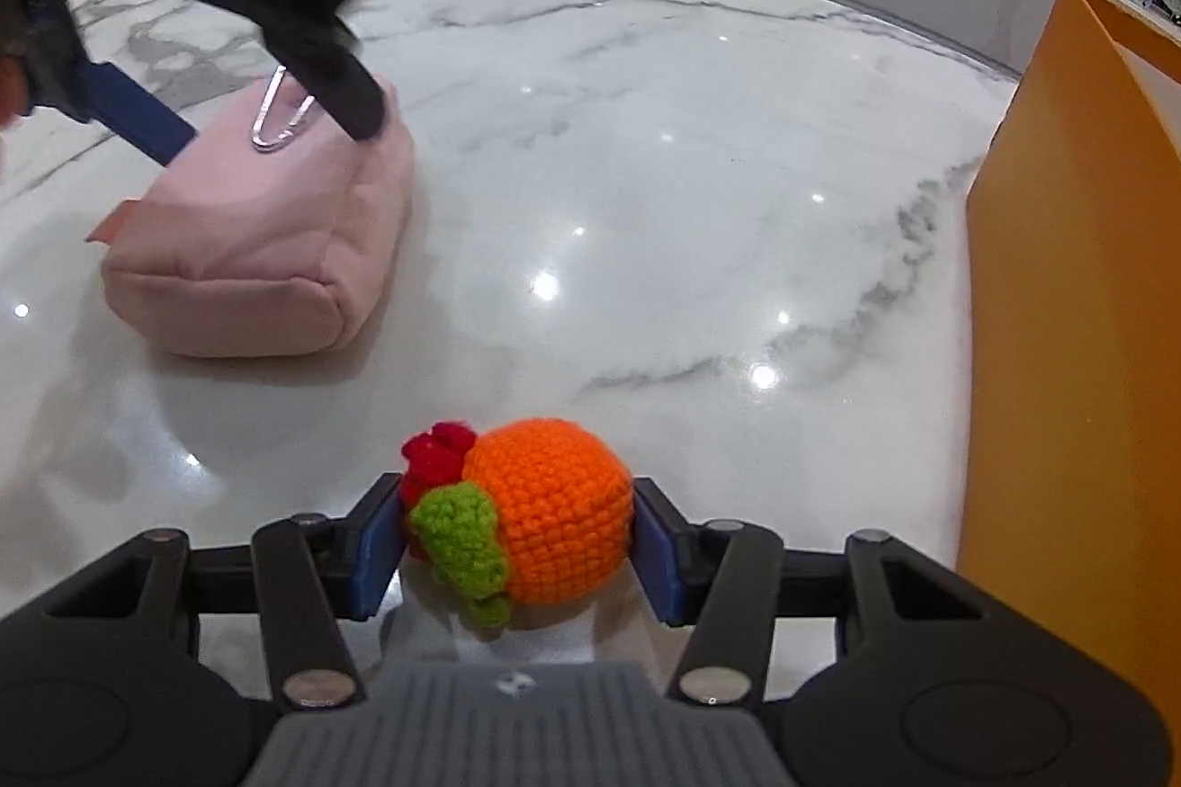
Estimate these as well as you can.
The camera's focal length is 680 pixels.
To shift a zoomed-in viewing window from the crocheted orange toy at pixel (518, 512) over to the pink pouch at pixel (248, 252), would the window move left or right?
Left.
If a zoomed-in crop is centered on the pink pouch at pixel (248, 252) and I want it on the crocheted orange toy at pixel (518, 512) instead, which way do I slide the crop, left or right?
Right.
